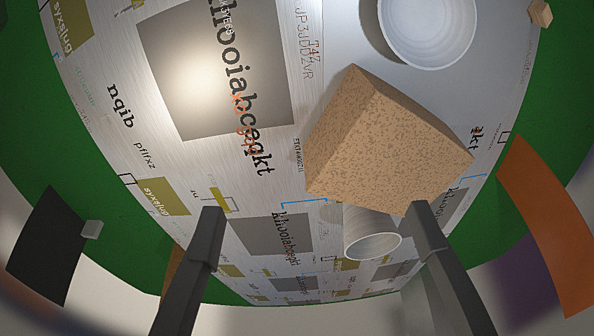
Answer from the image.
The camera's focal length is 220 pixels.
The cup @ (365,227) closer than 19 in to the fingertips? yes
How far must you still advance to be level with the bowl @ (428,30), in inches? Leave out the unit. 6.5
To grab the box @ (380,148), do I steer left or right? right
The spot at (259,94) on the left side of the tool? yes
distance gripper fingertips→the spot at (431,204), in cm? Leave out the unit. 40.1
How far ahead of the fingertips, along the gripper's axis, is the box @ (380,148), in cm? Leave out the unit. 9.3
